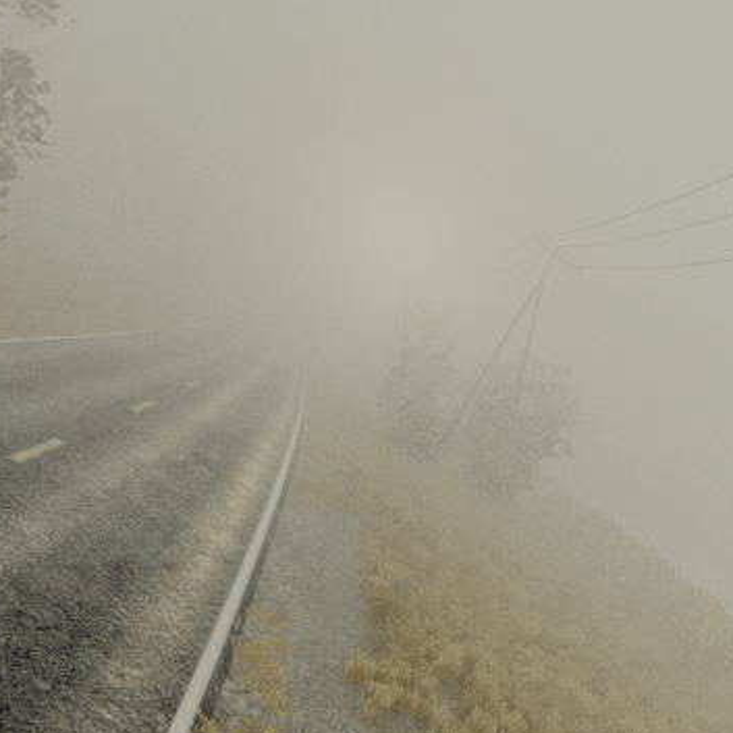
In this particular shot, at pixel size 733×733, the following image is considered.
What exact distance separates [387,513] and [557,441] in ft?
48.4

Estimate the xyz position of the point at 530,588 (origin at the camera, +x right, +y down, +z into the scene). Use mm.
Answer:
(4269, 5810, 16262)

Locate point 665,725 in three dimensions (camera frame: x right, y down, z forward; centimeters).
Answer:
(535, 646, 1068)

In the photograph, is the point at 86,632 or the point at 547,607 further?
the point at 547,607

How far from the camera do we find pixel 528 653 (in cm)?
1172

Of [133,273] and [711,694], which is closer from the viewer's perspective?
[711,694]

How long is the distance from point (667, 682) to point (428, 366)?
2340 cm

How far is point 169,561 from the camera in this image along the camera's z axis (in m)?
9.16

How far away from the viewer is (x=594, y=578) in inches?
826

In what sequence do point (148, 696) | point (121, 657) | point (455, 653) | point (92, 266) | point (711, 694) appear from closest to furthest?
point (148, 696), point (121, 657), point (455, 653), point (711, 694), point (92, 266)

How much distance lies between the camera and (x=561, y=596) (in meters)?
16.9

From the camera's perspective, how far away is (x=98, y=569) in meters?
8.09

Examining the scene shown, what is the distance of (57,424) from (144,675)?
7.10 metres

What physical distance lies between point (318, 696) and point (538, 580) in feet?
40.8

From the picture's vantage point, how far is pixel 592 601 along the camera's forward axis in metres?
18.0

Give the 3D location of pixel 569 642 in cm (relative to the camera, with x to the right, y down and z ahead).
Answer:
(463, 631, 1401)

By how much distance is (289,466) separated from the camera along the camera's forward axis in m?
18.2

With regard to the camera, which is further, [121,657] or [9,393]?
[9,393]

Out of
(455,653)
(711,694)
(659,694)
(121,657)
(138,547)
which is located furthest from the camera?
(711,694)

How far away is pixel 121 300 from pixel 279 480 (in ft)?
73.4

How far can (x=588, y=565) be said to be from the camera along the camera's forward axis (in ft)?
76.2

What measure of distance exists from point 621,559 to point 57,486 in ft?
71.1
